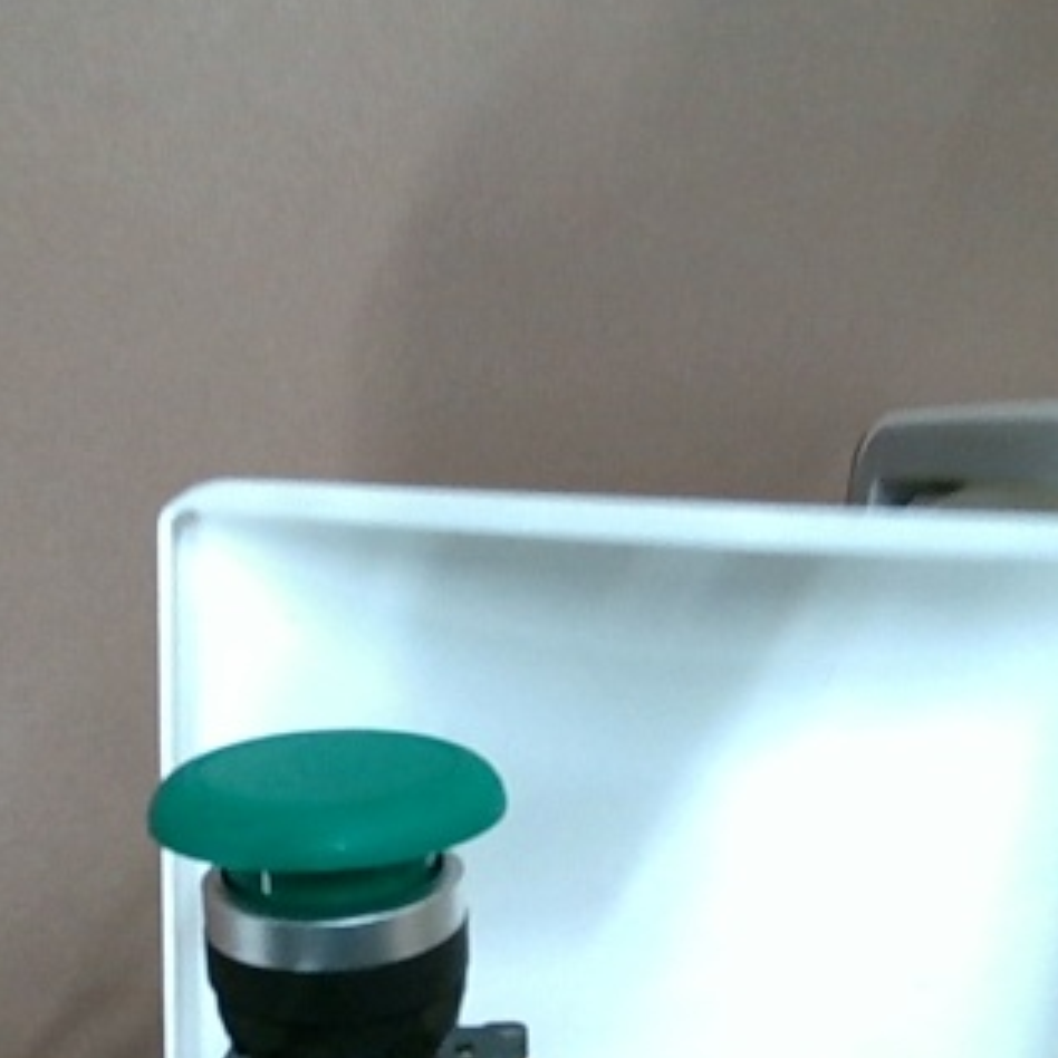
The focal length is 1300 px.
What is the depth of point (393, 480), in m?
0.287
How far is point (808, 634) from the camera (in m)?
0.208
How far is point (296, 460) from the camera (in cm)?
28.4
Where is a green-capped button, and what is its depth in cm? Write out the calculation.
Location: (326, 821)
Edge pixels: (148, 823), (493, 823)
Apparent size = 493 - 148 = 345 px
True size ≈ 3.8 cm
Depth = focal length · true size / apparent size = 1300 · 3.8 / 345 = 14.3 cm
